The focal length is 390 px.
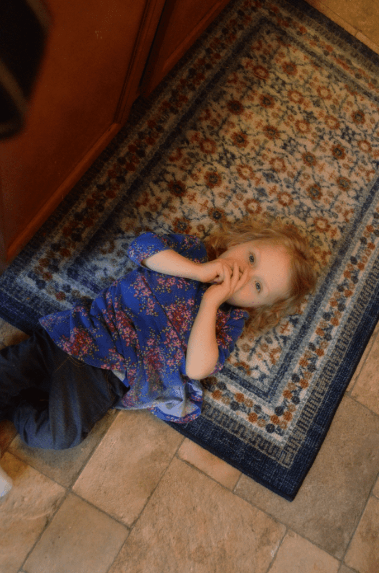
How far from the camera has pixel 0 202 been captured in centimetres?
82

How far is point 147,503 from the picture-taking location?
1.14 meters

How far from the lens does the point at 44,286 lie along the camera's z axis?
3.86 feet

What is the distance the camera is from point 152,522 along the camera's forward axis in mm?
1132

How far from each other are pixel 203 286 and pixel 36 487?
729 millimetres

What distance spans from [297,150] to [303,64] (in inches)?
14.7

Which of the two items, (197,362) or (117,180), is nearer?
(197,362)

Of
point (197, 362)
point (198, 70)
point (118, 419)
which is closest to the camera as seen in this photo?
point (197, 362)

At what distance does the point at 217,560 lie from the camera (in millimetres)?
1143

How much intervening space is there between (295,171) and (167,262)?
69 cm

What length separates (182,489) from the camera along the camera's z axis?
1.17m

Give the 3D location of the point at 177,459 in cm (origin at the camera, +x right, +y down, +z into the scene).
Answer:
(-4, 52, 119)

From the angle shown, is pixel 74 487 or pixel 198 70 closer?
pixel 74 487

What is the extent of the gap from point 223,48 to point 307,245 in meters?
0.79

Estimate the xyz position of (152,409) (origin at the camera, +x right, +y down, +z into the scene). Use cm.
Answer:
(-11, 36, 115)

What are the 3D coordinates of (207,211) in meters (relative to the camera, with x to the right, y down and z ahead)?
(0.06, -0.25, 1.32)

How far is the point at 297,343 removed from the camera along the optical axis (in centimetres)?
130

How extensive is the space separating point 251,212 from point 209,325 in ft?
1.72

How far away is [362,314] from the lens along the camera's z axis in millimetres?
1355

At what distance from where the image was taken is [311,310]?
132 cm

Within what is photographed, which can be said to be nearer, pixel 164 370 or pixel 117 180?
pixel 164 370

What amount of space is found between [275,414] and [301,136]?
0.99 m

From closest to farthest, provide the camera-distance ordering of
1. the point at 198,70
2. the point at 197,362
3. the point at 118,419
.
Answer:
1. the point at 197,362
2. the point at 118,419
3. the point at 198,70
